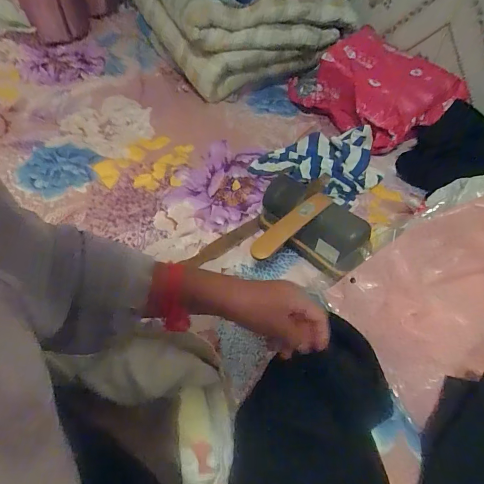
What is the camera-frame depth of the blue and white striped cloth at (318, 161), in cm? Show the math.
Edge pixels: (248, 169), (370, 152)
Actual span parallel to the image plane ≈ 26.2 cm
Span in the image = √((370 - 248)² + (169 - 152)²) = 123 px
Focal length ≈ 370 px
Depth = focal length × actual span / span in the image = 370 × 26.2 / 123 = 78.8 cm
